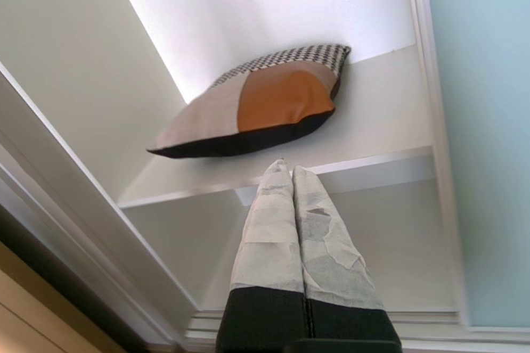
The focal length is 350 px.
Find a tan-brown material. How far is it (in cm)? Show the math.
Location: (285, 91)
Edges: (239, 101), (333, 86)
Span in the image = sqrt((333 - 239)**2 + (101 - 86)**2) = 95 px
Physical span ~ 17.4 cm
Distance from the camera = focal length * physical span / span in the image = 350 * 17.4 / 95 = 64.1 cm
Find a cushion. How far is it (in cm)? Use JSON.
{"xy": [267, 104], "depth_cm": 62.4}
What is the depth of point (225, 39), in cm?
90.9
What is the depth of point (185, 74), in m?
1.006
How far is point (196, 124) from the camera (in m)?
0.684
